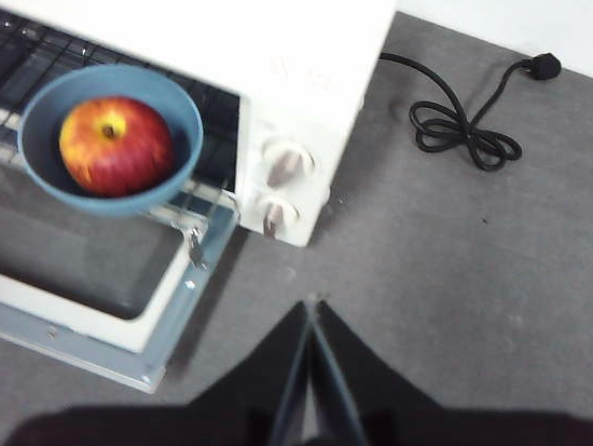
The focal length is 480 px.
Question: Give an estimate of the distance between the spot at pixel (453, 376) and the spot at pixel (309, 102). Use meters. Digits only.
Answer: 0.289

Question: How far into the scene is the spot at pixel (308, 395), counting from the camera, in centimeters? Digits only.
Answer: 41.1

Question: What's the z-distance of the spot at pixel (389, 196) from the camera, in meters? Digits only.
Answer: 0.518

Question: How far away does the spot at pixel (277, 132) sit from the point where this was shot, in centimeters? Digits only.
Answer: 31.1

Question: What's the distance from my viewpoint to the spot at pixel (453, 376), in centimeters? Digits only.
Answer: 43.5

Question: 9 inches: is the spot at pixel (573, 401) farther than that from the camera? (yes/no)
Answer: Yes

